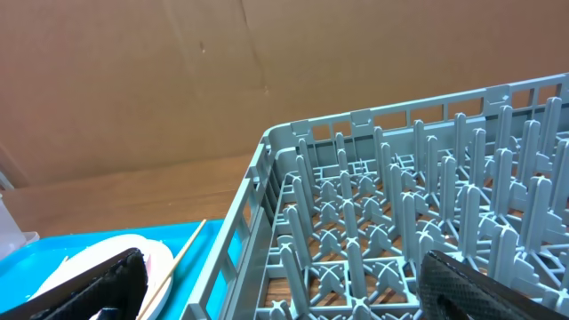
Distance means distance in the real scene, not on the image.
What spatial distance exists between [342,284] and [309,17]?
0.439 meters

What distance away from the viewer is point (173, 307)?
1.025 feet

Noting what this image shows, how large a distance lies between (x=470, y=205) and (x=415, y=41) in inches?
14.06

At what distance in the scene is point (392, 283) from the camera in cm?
26.3

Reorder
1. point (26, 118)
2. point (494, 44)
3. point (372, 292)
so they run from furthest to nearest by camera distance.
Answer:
point (26, 118)
point (494, 44)
point (372, 292)

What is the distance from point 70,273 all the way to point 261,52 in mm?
455

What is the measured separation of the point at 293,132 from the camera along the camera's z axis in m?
0.462

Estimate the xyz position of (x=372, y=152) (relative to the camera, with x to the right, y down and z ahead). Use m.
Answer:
(0.142, -0.010, 0.455)

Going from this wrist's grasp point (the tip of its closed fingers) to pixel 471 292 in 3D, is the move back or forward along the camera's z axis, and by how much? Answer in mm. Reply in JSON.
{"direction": "back", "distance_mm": 25}

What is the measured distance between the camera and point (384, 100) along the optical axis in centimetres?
55.7

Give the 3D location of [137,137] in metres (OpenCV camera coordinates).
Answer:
(-0.347, -0.052, 0.689)

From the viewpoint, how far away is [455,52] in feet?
1.640

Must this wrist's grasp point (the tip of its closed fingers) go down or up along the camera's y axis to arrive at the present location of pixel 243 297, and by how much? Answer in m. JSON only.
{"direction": "down", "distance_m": 0.085}

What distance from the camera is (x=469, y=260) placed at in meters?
0.262

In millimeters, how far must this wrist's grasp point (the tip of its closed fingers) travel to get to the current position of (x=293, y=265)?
156

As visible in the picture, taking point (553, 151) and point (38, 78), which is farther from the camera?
point (38, 78)

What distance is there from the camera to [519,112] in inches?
15.65

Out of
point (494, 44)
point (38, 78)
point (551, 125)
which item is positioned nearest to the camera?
point (551, 125)

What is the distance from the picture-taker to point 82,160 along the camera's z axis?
0.754 meters

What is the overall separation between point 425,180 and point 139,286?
1.179 feet

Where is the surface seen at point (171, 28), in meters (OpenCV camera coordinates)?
(-0.214, -0.253, 0.553)

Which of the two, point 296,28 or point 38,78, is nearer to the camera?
point 296,28

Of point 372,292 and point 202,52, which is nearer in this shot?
point 372,292

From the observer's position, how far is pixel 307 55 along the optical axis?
54.0 centimetres

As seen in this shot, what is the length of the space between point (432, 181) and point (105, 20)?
2.135 ft

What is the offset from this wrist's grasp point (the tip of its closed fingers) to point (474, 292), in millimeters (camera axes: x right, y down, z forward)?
(47, -2, -26)

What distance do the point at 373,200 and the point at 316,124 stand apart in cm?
15.6
